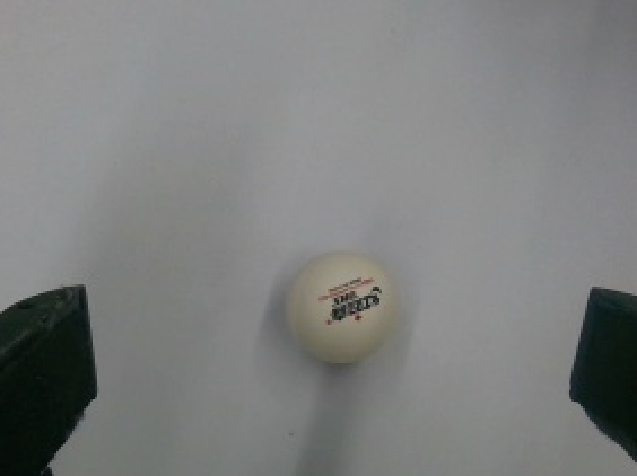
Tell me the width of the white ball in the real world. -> Approx. 3.8 cm
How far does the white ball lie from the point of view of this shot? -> Approx. 16.2 cm
